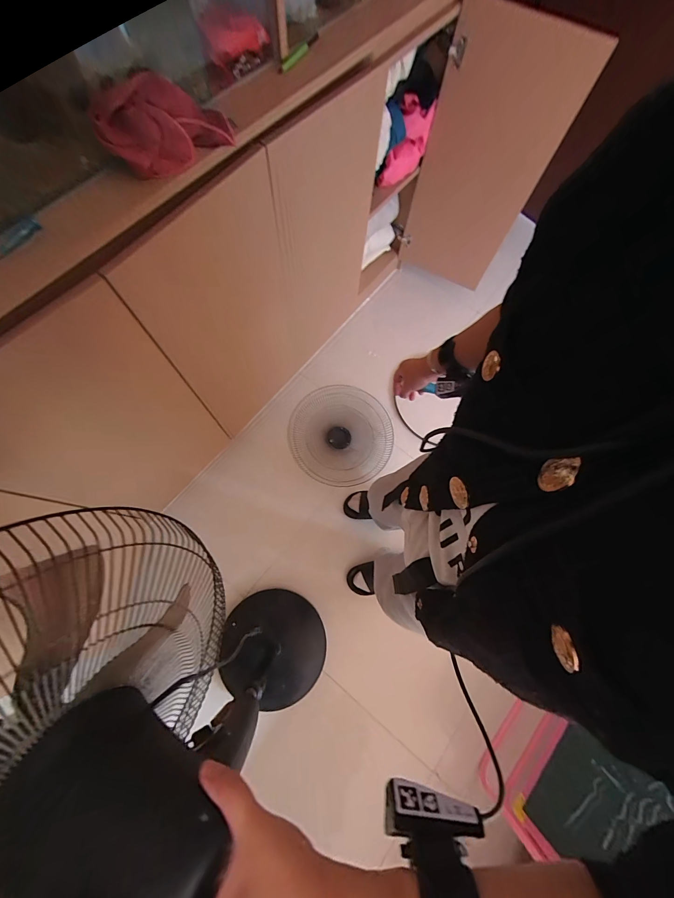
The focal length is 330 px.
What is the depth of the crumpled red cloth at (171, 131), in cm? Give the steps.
Opposite edges: (109, 81), (215, 148)
Physical span ≈ 20.6 cm
Apparent span = √((215 − 109)² + (148 − 81)²) = 125 px
Depth = focal length × physical span ÷ apparent span = 330 × 20.6 ÷ 125 = 54.4 cm
